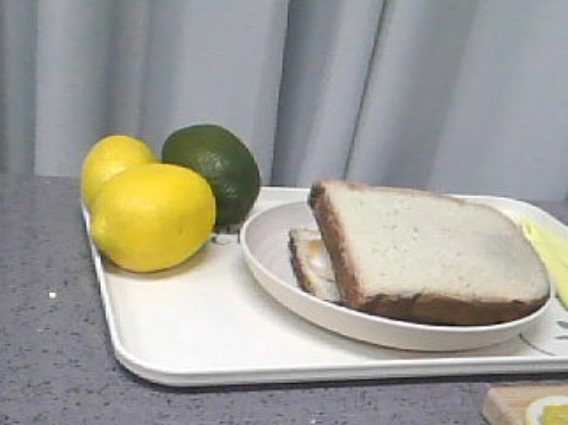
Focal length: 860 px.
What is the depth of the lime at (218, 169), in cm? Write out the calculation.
Actual span ≈ 6.7 cm
Endpoints: (184, 128), (249, 207)
Span in the image = √((249 − 184)² + (207 − 128)²) = 102 px
Distance from the camera = focal length × actual span / span in the image = 860 × 6.7 / 102 = 56.5 cm
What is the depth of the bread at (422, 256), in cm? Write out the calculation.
Actual span ≈ 13.5 cm
Endpoints: (326, 244), (546, 272)
Span in the image = √((546 − 326)² + (272 − 244)²) = 222 px
Distance from the camera = focal length × actual span / span in the image = 860 × 13.5 / 222 = 52.3 cm
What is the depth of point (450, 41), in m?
0.713
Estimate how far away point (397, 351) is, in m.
0.477
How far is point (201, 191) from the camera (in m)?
0.519
